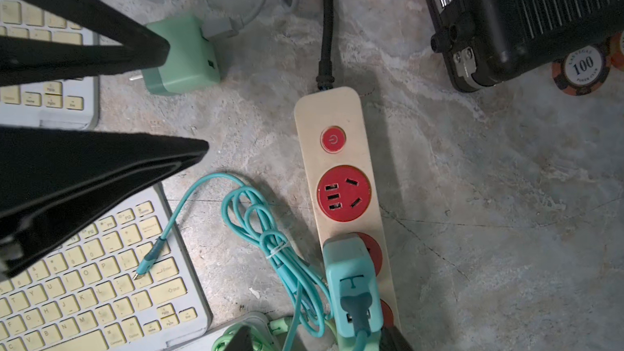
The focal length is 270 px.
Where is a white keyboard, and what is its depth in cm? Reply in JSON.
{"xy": [25, 334], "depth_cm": 23.6}
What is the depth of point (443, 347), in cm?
23.5
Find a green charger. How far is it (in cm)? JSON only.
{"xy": [187, 71], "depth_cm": 18.6}
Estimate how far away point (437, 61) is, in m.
0.211
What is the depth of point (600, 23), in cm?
14.7
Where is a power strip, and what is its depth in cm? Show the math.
Position in the image: (329, 112)
Edge pixels: (315, 217), (378, 206)
Span in the image = √((378 - 315)² + (217 - 206)²) = 64 px
Physical span ≈ 4.4 cm
Depth = focal length · physical span / span in the image = 270 · 4.4 / 64 = 18.6 cm
